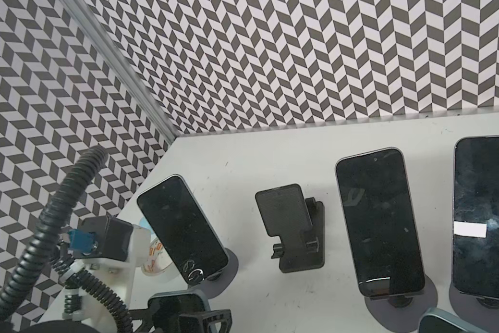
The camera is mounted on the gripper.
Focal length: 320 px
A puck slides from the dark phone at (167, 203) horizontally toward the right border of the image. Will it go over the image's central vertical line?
Yes.
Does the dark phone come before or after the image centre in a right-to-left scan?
After.
